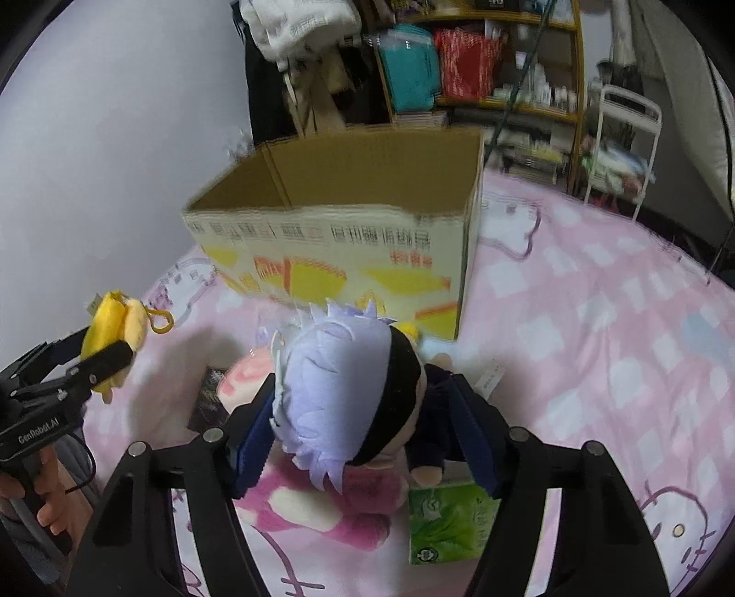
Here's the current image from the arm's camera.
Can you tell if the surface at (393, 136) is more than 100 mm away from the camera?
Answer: Yes
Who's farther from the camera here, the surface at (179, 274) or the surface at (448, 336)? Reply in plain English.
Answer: The surface at (179, 274), it's more distant.
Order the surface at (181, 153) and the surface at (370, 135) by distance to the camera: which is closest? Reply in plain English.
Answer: Should be the surface at (370, 135).
